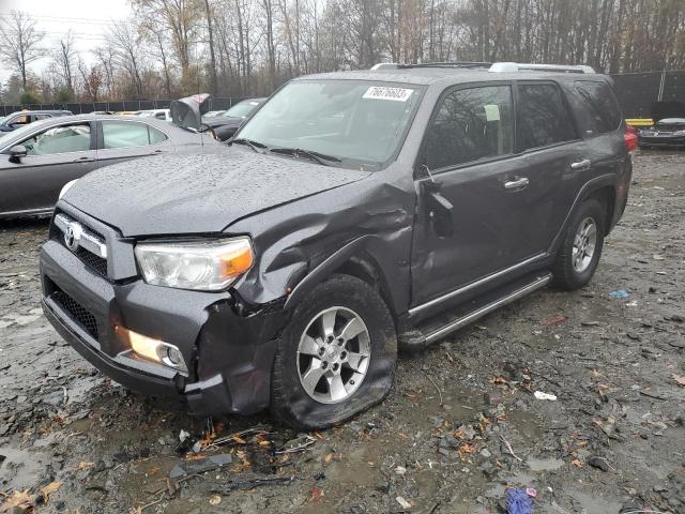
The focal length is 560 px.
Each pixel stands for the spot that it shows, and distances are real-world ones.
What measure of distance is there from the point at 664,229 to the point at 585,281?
3.12 m

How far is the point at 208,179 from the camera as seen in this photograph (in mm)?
3023

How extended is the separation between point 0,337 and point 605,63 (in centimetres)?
3442

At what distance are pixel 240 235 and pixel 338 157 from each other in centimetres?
111

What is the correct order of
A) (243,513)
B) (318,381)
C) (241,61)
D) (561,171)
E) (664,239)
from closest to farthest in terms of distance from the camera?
(243,513) → (318,381) → (561,171) → (664,239) → (241,61)

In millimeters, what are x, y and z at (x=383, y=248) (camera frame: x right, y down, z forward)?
(226, -44, 3094)

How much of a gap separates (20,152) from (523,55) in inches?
1311

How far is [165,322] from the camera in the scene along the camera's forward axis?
2439 mm

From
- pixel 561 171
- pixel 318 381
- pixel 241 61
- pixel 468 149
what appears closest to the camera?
pixel 318 381

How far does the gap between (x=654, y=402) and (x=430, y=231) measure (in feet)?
5.56

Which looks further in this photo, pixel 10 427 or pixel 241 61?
pixel 241 61

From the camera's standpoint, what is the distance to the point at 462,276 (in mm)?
3705

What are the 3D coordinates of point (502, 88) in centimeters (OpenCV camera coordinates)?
(115, -121, 405)

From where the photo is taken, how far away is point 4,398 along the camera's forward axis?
11.0 ft

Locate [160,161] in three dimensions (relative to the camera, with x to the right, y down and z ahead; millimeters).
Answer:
(-1155, -606, 3570)

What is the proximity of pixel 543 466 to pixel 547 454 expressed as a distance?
11cm

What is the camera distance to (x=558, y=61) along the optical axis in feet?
108

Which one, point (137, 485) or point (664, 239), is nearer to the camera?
point (137, 485)

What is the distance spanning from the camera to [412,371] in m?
3.72

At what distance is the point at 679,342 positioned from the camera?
4.17 m

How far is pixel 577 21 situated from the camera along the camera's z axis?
31.8 meters

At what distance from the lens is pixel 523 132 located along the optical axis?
4152 mm

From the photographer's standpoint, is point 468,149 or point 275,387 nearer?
point 275,387
